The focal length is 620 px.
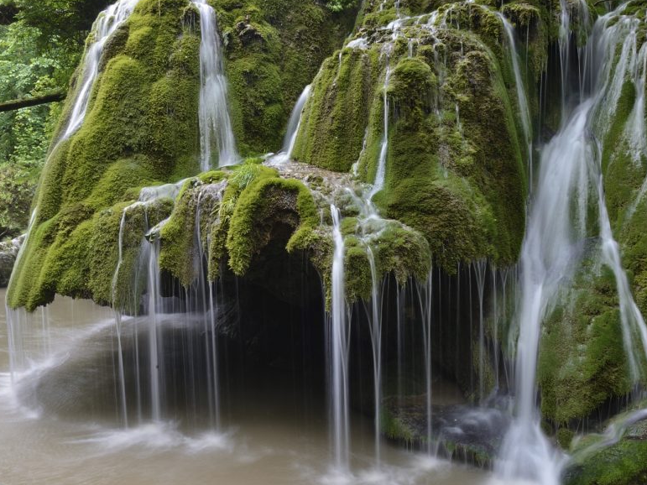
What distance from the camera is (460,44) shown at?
7.28 metres

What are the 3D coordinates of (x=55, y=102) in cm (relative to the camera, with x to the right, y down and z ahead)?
(-718, -376, 1691)

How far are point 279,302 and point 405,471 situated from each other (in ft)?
11.1

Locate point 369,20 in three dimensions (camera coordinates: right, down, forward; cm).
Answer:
(76, -363, 1009)

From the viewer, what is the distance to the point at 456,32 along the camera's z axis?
743 cm

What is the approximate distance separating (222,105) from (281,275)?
308 centimetres

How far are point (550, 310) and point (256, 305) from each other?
417cm

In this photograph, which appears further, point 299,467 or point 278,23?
point 278,23

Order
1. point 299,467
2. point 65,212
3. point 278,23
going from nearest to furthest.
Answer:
1. point 299,467
2. point 65,212
3. point 278,23

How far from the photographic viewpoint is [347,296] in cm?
595

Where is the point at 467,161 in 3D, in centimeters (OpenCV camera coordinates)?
(158, -89, 674)

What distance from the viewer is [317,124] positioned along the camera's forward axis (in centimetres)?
780

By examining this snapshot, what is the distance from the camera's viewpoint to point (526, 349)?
668 centimetres

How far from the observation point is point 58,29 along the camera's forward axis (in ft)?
49.4

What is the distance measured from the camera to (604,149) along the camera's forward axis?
7.48 meters

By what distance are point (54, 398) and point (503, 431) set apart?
5.52 meters

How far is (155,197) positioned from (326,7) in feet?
17.4

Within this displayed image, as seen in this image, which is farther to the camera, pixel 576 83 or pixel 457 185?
pixel 576 83

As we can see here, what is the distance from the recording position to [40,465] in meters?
6.35

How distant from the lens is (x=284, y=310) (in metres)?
8.85

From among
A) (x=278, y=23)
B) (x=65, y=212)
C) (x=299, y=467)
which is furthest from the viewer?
(x=278, y=23)

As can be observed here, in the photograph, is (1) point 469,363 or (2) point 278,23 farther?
(2) point 278,23

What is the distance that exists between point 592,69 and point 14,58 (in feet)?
62.8
